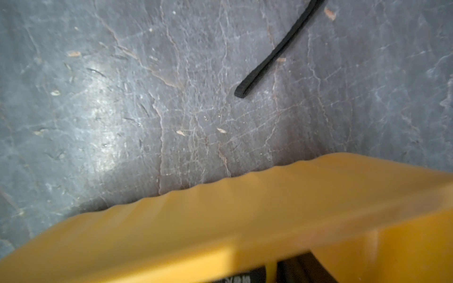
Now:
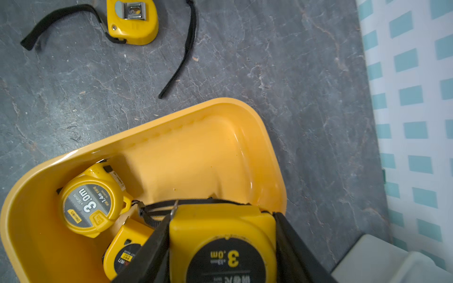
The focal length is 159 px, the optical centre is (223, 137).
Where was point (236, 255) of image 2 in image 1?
moved
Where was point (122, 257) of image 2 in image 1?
out of view
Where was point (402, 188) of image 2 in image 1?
out of view
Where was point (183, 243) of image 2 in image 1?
out of view
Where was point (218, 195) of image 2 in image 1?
out of view
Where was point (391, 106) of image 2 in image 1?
out of view
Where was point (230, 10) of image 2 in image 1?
out of view
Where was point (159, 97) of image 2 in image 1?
[238, 93]
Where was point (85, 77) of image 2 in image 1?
[83, 18]
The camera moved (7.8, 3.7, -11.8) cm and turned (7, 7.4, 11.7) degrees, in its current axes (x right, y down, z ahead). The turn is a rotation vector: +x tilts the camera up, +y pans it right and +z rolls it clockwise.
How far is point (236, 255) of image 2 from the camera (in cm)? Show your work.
In image 1: it moved, so can't triangulate
Depth by eye ≈ 7.5 cm
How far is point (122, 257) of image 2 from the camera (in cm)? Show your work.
In image 1: out of view, so can't triangulate
Depth by eye ≈ 17.7 cm
